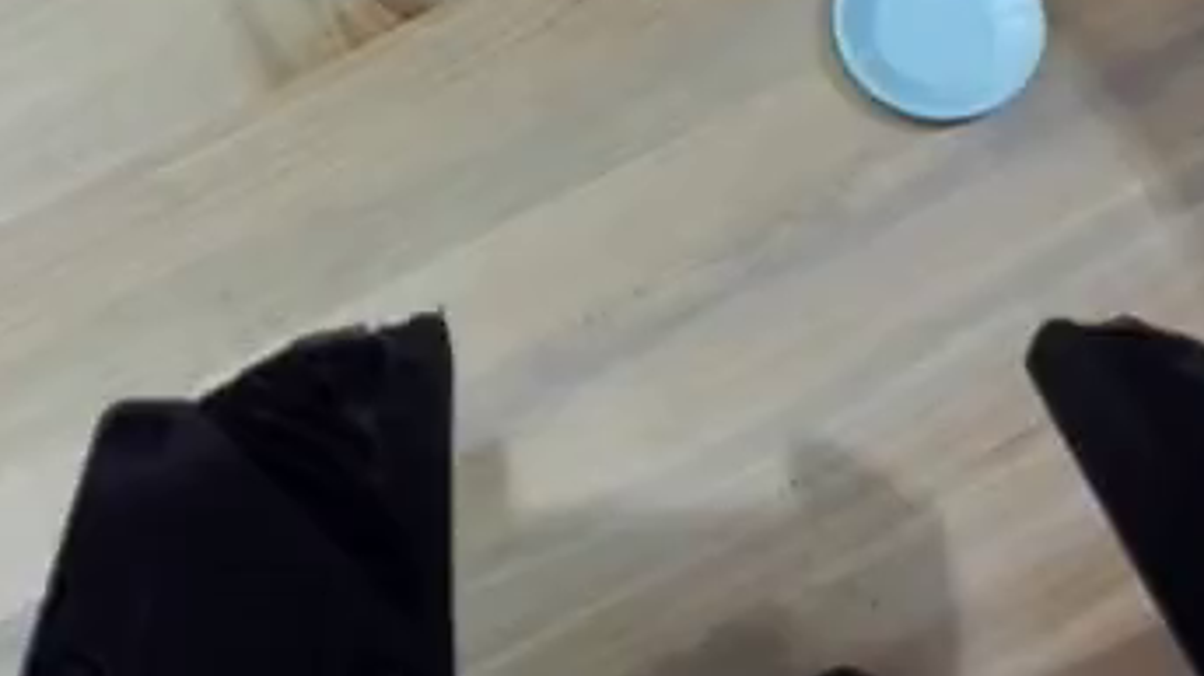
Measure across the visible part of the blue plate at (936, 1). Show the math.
Actual span ≈ 7.9 cm
Opposite edges: (834, 24), (1044, 24)
Span in the image = 1044 - 834 = 210 px
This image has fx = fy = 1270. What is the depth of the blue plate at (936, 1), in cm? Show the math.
Depth = focal length * actual span / span in the image = 1270 * 7.9 / 210 = 47.8 cm
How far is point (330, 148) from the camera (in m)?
0.497
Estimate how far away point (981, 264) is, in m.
0.476
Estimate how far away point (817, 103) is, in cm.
49.2
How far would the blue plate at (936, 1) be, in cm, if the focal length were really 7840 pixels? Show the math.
Depth = focal length * actual span / span in the image = 7840 * 7.9 / 210 = 294.9 cm
